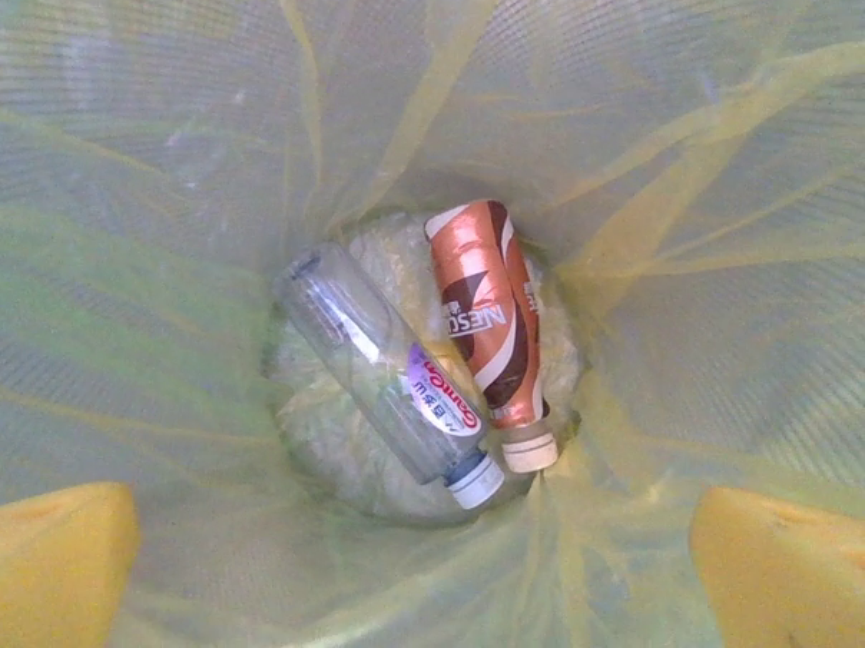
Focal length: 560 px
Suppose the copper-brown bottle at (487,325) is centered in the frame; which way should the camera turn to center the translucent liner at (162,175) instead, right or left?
left
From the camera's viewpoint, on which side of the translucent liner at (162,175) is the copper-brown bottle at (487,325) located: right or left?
right
